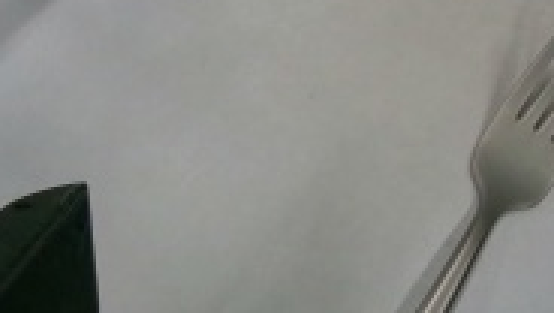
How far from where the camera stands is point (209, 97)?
0.189m

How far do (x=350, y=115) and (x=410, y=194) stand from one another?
2.9 cm

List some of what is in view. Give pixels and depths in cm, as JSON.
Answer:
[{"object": "fork", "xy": [519, 167], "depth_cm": 18.6}]

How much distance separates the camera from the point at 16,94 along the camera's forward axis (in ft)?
0.609

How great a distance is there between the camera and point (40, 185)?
17.5cm

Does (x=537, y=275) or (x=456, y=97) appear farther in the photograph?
(x=456, y=97)

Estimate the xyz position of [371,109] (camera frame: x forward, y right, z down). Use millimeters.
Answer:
(190, 28, -13)

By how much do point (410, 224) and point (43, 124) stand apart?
105 millimetres

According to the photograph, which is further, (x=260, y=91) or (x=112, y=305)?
(x=260, y=91)

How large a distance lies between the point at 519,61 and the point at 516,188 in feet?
0.140

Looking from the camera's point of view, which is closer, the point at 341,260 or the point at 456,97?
the point at 341,260

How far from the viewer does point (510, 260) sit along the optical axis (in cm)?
17.4

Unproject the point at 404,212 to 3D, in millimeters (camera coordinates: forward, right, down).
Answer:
(178, 35, 15)

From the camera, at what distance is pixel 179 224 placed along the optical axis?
0.567ft

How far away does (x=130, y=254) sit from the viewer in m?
0.169

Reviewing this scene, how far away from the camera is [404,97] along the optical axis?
19.3 centimetres

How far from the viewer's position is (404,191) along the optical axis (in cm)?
18.0
